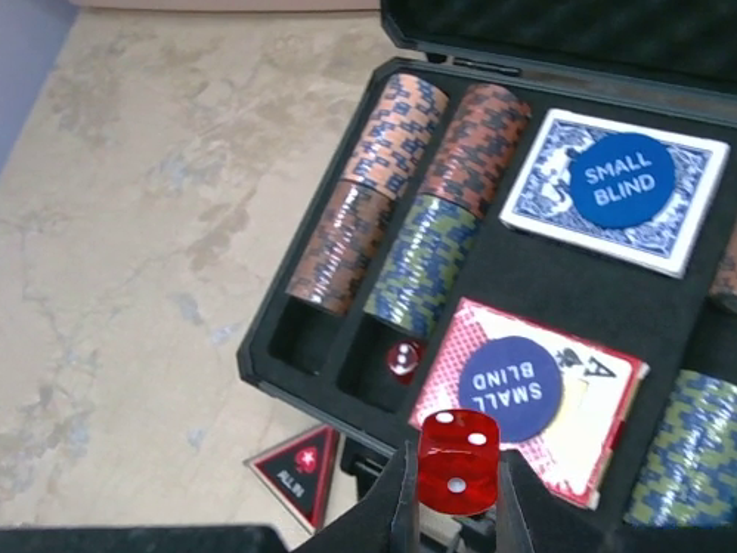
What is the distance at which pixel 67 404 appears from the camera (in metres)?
0.509

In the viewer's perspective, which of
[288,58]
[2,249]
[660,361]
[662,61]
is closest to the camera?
[660,361]

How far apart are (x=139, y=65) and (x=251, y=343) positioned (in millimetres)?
345

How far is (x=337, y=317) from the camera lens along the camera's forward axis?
37.9cm

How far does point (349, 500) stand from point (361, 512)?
0.946 ft

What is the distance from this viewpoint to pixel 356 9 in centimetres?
48.7

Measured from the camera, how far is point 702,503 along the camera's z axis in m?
0.222

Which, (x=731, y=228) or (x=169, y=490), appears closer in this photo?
(x=731, y=228)

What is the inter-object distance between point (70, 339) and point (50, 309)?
0.130ft

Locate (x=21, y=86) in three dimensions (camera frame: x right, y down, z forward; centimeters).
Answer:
(-32.3, -17.9, 66.9)

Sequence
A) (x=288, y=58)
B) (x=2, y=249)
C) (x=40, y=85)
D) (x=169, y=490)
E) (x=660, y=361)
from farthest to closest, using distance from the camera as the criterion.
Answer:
(x=40, y=85) > (x=2, y=249) > (x=288, y=58) > (x=169, y=490) > (x=660, y=361)

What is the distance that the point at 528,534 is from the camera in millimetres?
83

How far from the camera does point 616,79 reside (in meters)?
0.308

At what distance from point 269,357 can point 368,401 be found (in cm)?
6.4

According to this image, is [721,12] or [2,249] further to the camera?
[2,249]

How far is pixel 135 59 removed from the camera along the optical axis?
2.002 ft

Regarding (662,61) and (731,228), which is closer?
(731,228)

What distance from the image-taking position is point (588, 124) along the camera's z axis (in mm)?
305

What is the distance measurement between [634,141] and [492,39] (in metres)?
0.116

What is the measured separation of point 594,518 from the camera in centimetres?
25.2

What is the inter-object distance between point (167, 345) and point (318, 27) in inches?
10.34

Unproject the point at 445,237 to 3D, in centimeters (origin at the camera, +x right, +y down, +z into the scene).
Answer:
(3.9, -1.9, 31.7)

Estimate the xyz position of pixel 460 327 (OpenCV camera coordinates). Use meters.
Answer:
(0.044, 0.024, 0.301)
